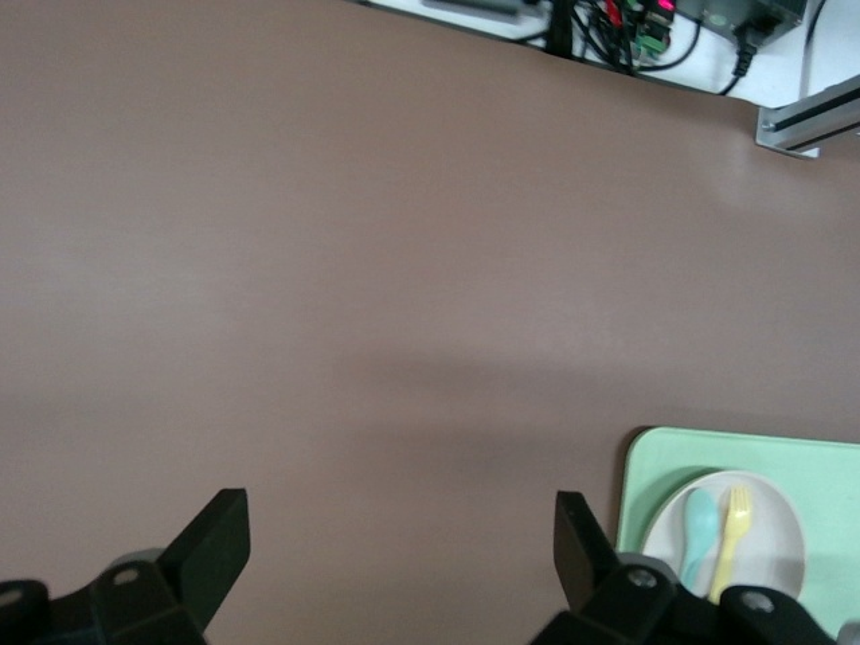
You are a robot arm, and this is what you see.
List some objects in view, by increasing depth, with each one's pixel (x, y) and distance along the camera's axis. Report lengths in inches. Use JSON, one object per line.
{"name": "light blue spoon", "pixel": [702, 516], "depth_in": 20.5}
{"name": "yellow fork", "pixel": [738, 519], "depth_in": 20.8}
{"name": "white plate", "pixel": [771, 554], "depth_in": 21.5}
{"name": "mint green tray", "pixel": [821, 480], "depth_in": 22.4}

